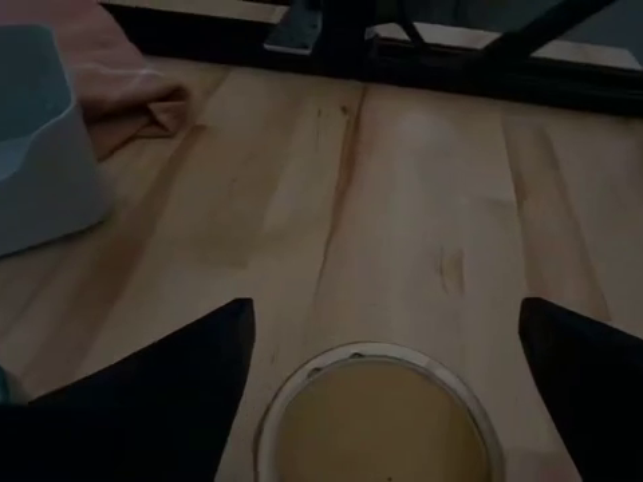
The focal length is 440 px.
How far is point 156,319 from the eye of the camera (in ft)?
0.829

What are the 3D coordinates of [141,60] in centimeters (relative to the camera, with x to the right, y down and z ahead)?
(-17.0, -17.1, 42.3)

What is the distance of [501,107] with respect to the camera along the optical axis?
0.429m

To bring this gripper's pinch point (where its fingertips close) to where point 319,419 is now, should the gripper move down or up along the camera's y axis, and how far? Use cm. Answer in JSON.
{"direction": "down", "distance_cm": 2.4}

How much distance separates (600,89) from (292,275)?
1.309ft

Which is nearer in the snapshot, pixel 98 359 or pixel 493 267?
pixel 98 359

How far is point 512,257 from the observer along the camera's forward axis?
0.289 metres

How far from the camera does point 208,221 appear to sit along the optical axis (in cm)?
30.7

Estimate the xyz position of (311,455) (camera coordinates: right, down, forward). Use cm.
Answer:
(-0.2, 5.0, 10.0)

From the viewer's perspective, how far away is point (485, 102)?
43.4cm

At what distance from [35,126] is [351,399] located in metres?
0.362

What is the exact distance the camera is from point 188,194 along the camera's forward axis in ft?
1.072

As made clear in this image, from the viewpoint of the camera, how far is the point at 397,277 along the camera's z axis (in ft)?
0.903

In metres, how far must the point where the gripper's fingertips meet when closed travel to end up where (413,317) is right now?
0.154

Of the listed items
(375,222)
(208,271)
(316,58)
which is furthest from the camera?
(316,58)

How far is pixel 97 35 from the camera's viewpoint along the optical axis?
44.3 cm

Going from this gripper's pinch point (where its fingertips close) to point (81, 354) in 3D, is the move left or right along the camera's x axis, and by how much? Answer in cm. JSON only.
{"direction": "left", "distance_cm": 14.5}

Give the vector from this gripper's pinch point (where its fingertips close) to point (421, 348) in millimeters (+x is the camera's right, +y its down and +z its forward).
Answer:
(39, 41, 133)

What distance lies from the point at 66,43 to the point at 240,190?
0.834 feet

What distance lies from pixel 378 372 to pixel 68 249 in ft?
0.815

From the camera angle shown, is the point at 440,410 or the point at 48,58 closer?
the point at 440,410

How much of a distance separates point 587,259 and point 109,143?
14.69 inches

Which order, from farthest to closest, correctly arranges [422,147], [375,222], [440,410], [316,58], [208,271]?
1. [316,58]
2. [422,147]
3. [375,222]
4. [208,271]
5. [440,410]

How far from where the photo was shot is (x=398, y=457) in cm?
10.0

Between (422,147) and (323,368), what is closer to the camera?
(323,368)

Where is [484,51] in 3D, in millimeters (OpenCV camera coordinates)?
(169, -197, 439)

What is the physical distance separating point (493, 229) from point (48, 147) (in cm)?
28.3
